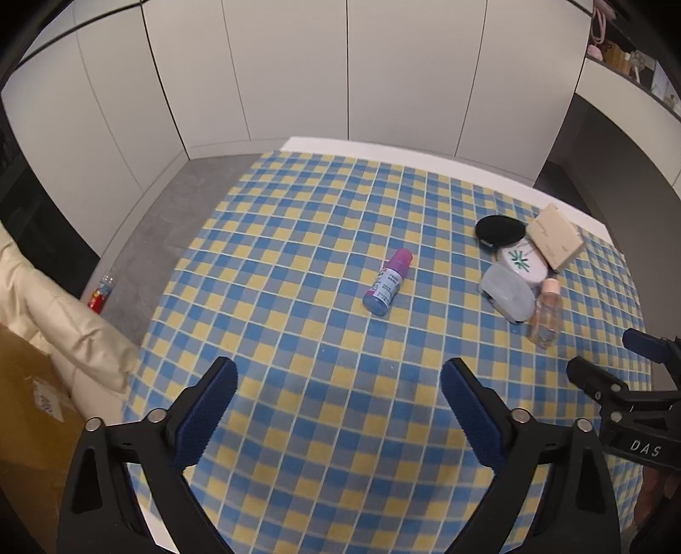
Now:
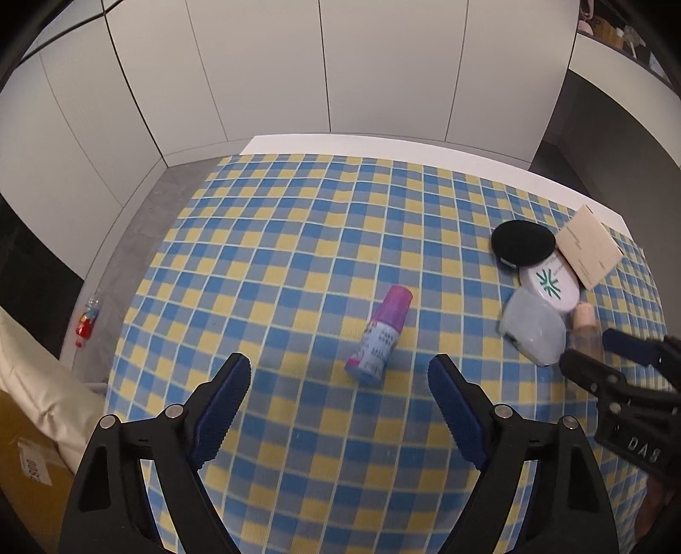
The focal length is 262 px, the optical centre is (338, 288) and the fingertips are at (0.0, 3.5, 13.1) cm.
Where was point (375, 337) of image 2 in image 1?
[385, 278]
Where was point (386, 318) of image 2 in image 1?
[393, 267]
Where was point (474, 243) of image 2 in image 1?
[462, 230]
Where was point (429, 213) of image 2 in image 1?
[428, 206]
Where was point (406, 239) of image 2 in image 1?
[410, 222]
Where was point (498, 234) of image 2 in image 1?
[481, 223]
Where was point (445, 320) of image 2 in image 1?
[436, 278]
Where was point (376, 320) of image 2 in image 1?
[386, 268]
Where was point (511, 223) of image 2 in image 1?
[493, 217]
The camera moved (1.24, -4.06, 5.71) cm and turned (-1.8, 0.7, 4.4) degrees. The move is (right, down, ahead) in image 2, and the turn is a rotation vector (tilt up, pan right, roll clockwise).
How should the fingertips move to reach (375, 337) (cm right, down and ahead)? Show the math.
In image 1: (385, 278)
Lens distortion: small
Without the rotation = (385, 278) rotated by (1.8, -0.7, -4.4) degrees = (381, 266)
Shift in y = 266 - 337 = -71 px
Pixels from centre = 266 - 288 = -22 px
Depth = (focal length * move down - pixels from centre * move ahead) / shift = (262 * (-4.06) - (-22) * 5.71) / (-71) = (-1063.72 - (-125.62)) / (-71) = -938.1 / (-71) = 13.2 cm
Right of the camera = (x - centre x) * depth / focal length = (375 - 338) * 13.2 / 262 = 1.9 cm
Down from the camera = (y - centre y) * depth / focal length = (337 - 288) * 13.2 / 262 = 2.5 cm
Offset = (right, down, depth) - fingertips = (1.9, 2.5, 13.2) - (0.0, 3.5, 13.1) = (1.9, -1.0, 0.1) cm
Would the fingertips close on that exact spot? yes
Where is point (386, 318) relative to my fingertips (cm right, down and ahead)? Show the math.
In image 1: (393, 267)
Lens distortion: small
Without the rotation = (393, 267) rotated by (1.8, -0.7, -4.4) degrees = (388, 255)
Shift in y = 255 - 318 = -63 px
Pixels from centre = 255 - 288 = -33 px
Depth = (focal length * move down - pixels from centre * move ahead) / shift = (262 * (-4.06) - (-33) * 5.71) / (-63) = (-1063.72 - (-188.43)) / (-63) = -875.29 / (-63) = 13.9 cm
Right of the camera = (x - centre x) * depth / focal length = (386 - 338) * 13.9 / 262 = 2.5 cm
Down from the camera = (y - centre y) * depth / focal length = (318 - 288) * 13.9 / 262 = 1.6 cm
Offset = (right, down, depth) - fingertips = (2.5, 1.6, 13.9) - (0.0, 3.5, 13.1) = (2.5, -1.9, 0.8) cm
Would the fingertips close on that exact spot? maybe
